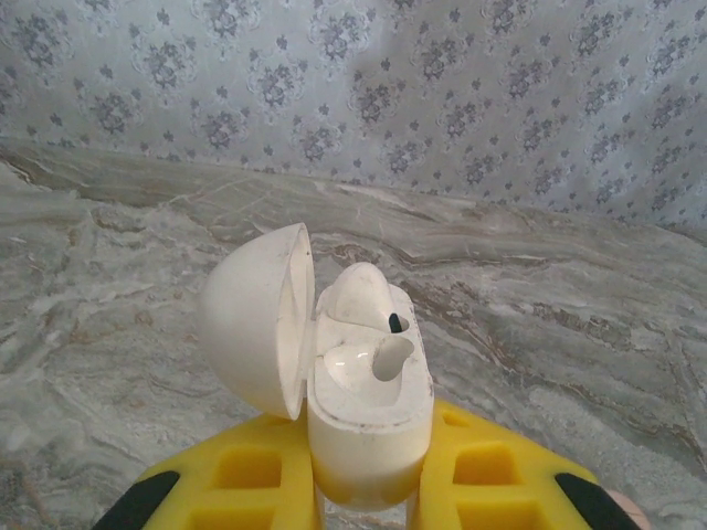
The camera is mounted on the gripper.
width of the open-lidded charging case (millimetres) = 46
